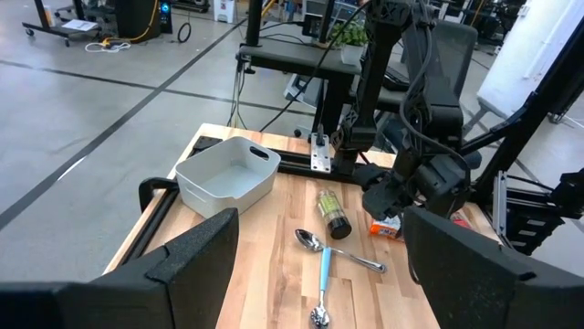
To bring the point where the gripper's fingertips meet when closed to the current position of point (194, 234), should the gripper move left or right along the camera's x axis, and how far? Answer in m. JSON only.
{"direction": "left", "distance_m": 0.038}

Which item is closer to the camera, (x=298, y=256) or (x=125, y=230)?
(x=298, y=256)

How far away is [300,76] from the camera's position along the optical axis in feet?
6.714

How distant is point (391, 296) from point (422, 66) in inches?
15.02

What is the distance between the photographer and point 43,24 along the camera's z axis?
3509 millimetres

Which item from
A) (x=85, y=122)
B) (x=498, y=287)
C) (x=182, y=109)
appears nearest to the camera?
(x=498, y=287)

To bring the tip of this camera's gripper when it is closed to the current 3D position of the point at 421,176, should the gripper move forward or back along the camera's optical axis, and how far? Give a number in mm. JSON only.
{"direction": "forward", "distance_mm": 331}

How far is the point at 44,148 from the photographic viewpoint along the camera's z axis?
199.7 cm

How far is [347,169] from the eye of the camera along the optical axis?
73.6 cm

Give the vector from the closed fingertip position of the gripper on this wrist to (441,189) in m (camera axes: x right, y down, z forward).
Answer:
(0.192, 0.011, 0.297)

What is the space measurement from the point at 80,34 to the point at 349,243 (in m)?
4.495

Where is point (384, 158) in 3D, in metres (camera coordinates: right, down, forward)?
(0.263, -0.026, 0.863)

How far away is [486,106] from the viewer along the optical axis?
1.747m

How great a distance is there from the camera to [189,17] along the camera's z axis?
5.561 m

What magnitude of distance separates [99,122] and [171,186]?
7.248ft

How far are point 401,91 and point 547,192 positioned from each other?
0.595 m

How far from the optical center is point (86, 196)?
1.700 meters

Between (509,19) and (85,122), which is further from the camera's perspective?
(509,19)

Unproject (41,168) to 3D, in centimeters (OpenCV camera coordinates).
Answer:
(-158.5, 0.7, 182.9)

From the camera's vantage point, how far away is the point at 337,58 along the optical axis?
1.150 meters

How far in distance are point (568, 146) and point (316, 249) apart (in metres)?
4.102

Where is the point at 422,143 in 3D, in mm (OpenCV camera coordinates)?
(185, -36, 428)

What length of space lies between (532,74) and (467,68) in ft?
8.311

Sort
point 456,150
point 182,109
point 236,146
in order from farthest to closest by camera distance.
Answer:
point 182,109
point 236,146
point 456,150

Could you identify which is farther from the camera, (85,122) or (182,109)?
(182,109)

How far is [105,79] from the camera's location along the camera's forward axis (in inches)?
118.20

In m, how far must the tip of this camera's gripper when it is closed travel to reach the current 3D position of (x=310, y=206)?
0.556
